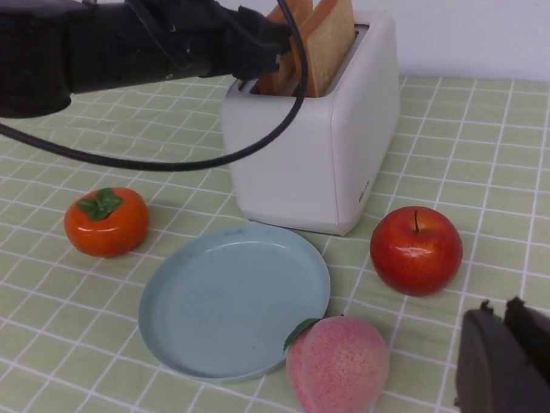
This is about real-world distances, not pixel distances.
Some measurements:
What's the straight distance from the point at [256, 284] over to the point at [386, 403]? Roughly is fine.
Answer:
approx. 17 centimeters
i need the depth for the point at [451, 358]
Roughly is fine.
Answer:
approx. 46 centimeters
Using depth, how far is the point at [451, 358] from the point at [32, 258]? Roughly is fine.
Answer:
approx. 48 centimeters
Measure the straight-line distance from the point at [268, 356] to the point at [176, 116]. Roughly is fine.
Answer:
approx. 47 centimeters
